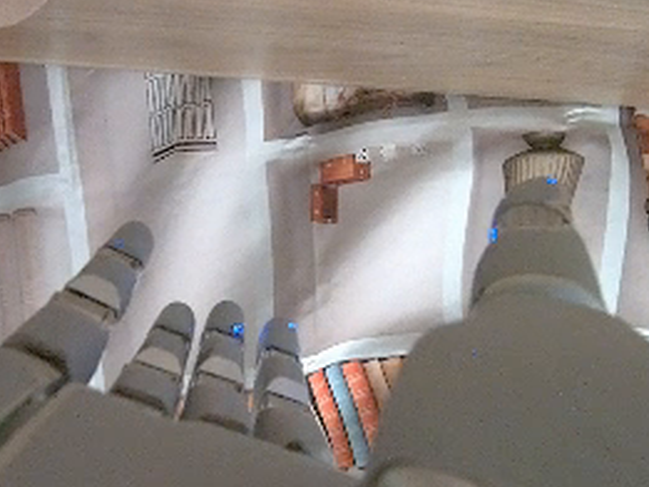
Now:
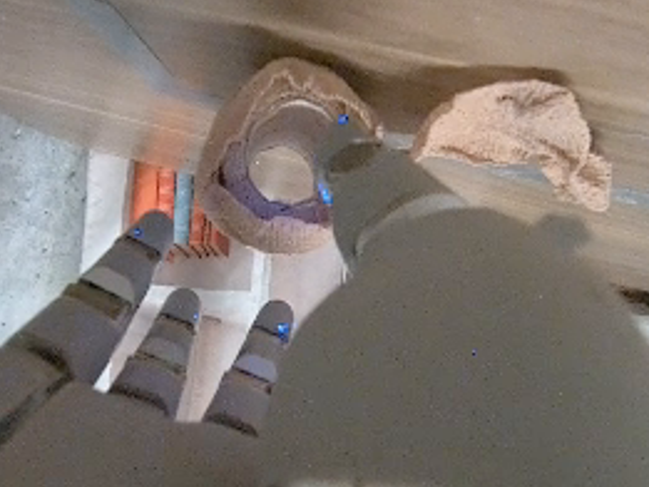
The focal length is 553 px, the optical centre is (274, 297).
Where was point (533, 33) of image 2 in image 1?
out of view
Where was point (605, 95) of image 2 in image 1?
out of view
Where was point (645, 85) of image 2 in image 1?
out of view
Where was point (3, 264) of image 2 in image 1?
out of view
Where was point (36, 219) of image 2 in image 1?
out of view
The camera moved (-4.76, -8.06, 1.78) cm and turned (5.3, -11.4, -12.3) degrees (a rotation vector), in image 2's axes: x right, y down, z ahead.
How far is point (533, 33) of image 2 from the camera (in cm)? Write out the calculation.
Same point in image 1: out of view, so can't triangulate
Depth ≈ 13.3 cm
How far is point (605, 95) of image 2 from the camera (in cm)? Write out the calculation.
Same point in image 1: out of view, so can't triangulate
Depth ≈ 15.3 cm
